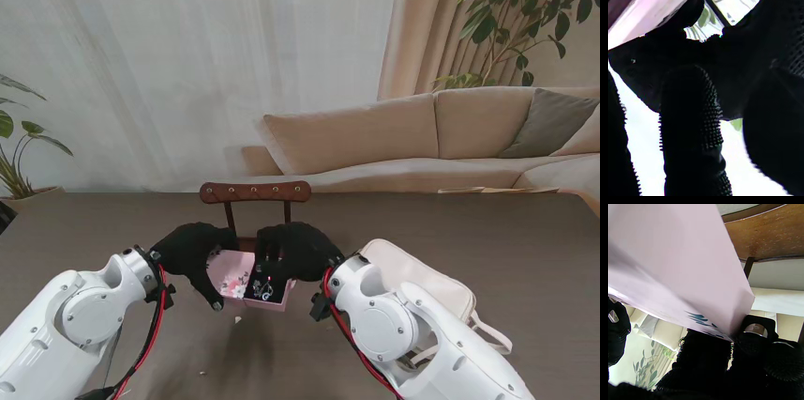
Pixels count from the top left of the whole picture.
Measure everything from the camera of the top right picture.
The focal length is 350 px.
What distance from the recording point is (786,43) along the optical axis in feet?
0.662

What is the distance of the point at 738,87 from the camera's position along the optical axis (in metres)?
0.217

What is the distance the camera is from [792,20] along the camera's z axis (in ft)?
0.638

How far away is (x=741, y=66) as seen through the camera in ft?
0.700

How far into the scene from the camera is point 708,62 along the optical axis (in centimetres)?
22.4
